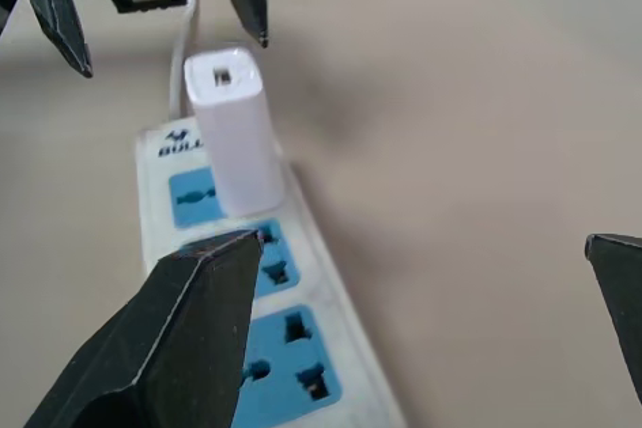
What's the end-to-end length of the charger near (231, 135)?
I'd guess 6.1 cm.
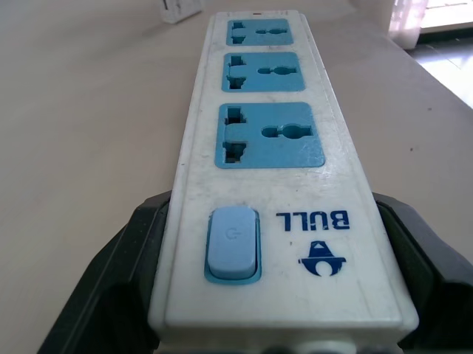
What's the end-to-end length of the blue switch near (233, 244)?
I'd guess 1.8 cm.
